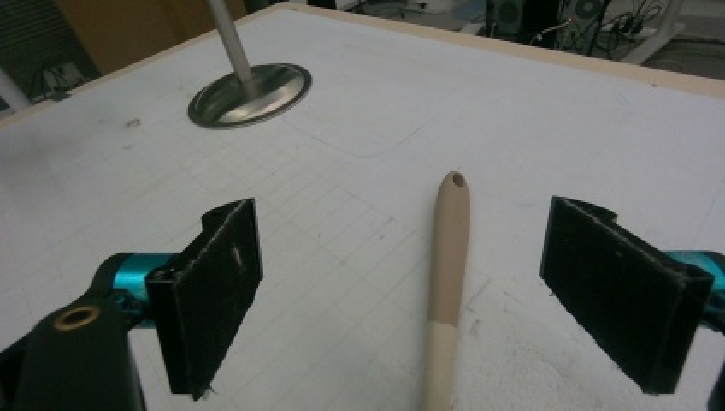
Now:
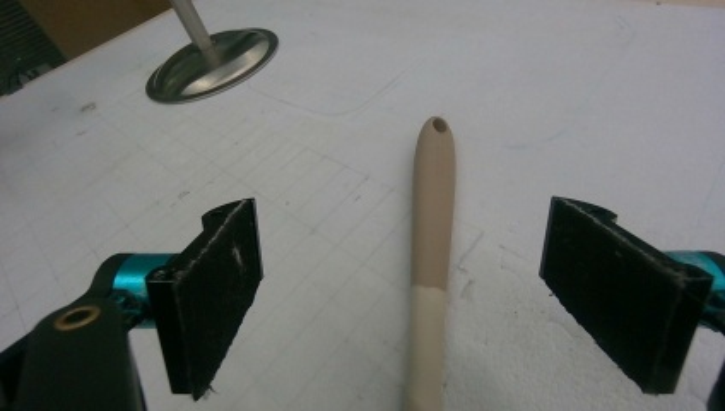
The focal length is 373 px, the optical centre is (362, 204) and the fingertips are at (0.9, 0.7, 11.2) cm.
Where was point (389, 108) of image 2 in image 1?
[412, 156]
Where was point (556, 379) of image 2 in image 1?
[545, 410]
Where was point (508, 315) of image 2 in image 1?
[508, 353]
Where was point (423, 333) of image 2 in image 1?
[436, 361]
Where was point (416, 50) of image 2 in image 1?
[438, 103]
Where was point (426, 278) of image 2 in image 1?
[441, 314]
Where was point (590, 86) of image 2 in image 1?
[592, 155]
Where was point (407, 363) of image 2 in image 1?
[421, 386]
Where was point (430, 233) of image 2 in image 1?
[445, 276]
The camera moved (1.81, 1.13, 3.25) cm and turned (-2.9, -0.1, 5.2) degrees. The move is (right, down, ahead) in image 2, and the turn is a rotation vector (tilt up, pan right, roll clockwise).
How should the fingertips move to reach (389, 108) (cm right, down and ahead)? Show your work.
In image 1: (412, 156)
Lens distortion: small
Without the rotation = (412, 156) rotated by (2.9, 0.1, -5.2) degrees = (408, 132)
Parallax in y = 132 − 108 = 24 px
Pixels from centre = 132 − 204 = -72 px
Depth = (focal length × move down − pixels from centre × move ahead) ÷ parallax = (373 × 1.13 − (-72) × 3.25) ÷ 24 = (421.49 − (-234)) ÷ 24 = 655.49 ÷ 24 = 27.3 cm
Right of the camera = (x − centre x) × depth ÷ focal length = (389 − 362) × 27.3 ÷ 373 = 2.0 cm
Down from the camera = (y − centre y) × depth ÷ focal length = (108 − 204) × 27.3 ÷ 373 = -7.0 cm
Offset = (right, down, depth) − fingertips = (2.0, -7.0, 27.3) − (0.9, 0.7, 11.2) = (1.1, -7.7, 16.1) cm
Would closing now pinch that exact spot? no
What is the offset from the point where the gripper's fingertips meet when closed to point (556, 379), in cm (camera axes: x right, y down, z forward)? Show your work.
In image 1: (545, 410)
Lens distortion: small, but the point shifts too little to triangulate reliably
Estimated depth ≈ 13.6 cm
Right of the camera = (x − centre x) × depth ÷ focal length = (556 − 362) × 13.6 ÷ 373 = 7.1 cm
Down from the camera = (y − centre y) × depth ÷ focal length = (379 − 204) × 13.6 ÷ 373 = 6.4 cm
Offset = (right, down, depth) − fingertips = (7.1, 6.4, 13.6) − (0.9, 0.7, 11.2) = (6.2, 5.7, 2.4) cm
Would closing now pinch that exact spot? no
